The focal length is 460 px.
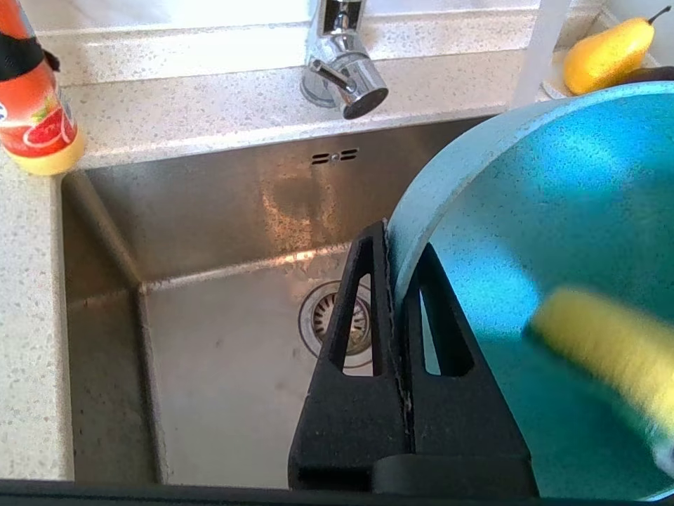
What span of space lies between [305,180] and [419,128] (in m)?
0.13

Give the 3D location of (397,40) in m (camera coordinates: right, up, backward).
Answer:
(0.062, 0.218, -0.468)

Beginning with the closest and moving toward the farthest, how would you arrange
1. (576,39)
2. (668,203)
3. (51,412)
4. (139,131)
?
(668,203) → (51,412) → (139,131) → (576,39)

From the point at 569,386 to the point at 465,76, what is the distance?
0.41m

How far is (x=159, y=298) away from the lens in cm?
52.3

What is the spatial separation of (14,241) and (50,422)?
14.0cm

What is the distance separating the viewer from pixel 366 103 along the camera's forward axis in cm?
39.1

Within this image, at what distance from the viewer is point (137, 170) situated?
1.278ft

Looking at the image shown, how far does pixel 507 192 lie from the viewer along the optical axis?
0.509 feet

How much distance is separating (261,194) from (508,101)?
0.934 feet

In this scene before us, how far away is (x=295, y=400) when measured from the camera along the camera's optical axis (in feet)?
1.59

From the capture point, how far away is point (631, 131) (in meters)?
0.13

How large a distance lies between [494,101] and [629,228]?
1.213ft

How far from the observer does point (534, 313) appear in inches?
7.02

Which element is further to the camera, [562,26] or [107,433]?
[562,26]

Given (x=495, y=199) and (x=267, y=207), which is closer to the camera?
(x=495, y=199)

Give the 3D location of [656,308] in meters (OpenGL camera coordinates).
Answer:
(0.117, -0.020, -0.164)

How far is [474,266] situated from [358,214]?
381 millimetres

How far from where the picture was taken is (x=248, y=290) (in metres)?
0.54

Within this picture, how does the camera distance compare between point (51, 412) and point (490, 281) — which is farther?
point (51, 412)

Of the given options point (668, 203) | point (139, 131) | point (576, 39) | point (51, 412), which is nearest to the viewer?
point (668, 203)

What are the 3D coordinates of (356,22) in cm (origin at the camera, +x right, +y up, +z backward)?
(1.6, 19.7, -39.0)

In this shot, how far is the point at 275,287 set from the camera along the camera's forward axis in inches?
21.66
